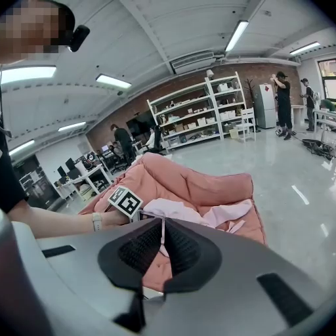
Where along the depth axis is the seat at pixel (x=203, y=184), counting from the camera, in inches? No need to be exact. approximately 24 in
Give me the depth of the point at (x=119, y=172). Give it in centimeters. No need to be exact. approximately 402 cm
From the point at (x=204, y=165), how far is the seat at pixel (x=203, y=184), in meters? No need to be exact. approximately 1.76 m
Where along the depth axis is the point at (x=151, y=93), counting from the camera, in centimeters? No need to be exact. approximately 345 cm
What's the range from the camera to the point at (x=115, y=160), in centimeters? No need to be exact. approximately 425 cm
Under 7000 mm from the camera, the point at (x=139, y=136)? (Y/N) Y
